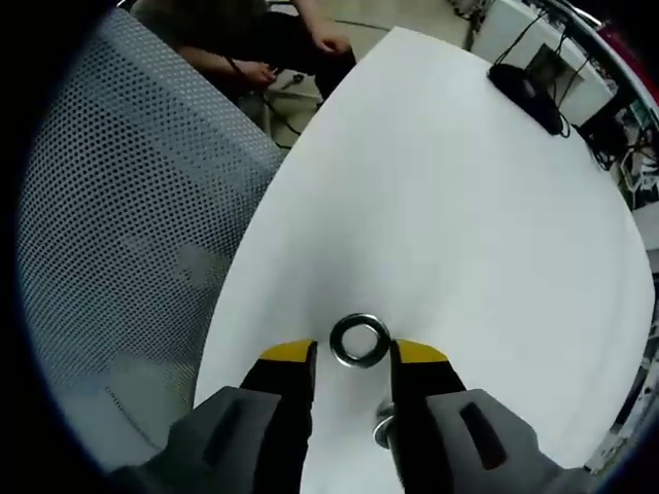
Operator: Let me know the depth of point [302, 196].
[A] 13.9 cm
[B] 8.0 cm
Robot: A
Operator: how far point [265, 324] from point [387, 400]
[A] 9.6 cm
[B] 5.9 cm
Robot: A
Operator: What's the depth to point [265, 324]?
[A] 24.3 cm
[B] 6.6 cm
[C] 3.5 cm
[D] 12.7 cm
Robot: D
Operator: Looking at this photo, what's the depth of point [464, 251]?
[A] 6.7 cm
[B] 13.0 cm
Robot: B
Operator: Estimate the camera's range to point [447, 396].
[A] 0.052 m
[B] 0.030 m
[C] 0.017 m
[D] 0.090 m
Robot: A
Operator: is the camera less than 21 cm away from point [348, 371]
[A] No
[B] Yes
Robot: B
